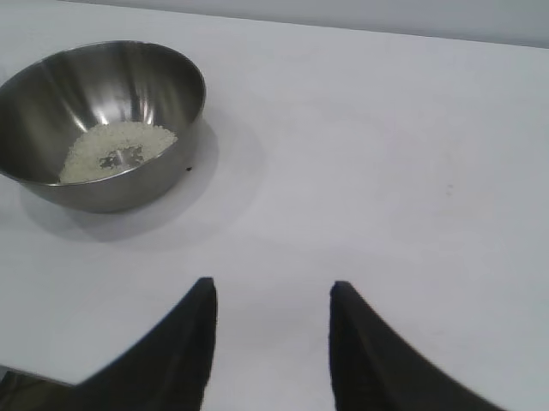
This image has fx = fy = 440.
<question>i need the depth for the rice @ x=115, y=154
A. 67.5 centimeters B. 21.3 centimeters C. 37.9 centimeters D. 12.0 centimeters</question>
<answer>C.</answer>
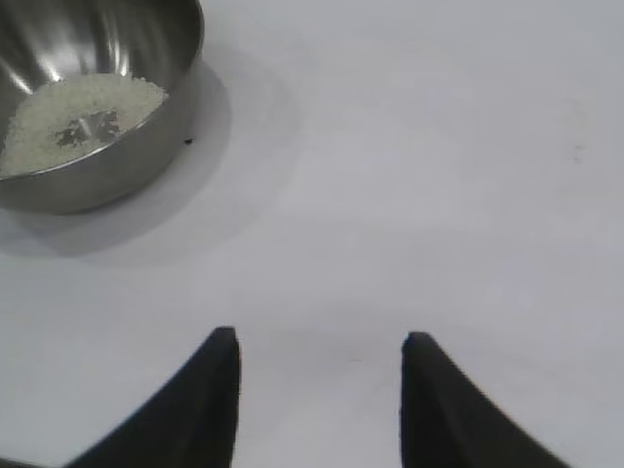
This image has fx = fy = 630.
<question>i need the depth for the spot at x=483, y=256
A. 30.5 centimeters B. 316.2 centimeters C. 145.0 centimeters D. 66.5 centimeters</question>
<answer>A.</answer>
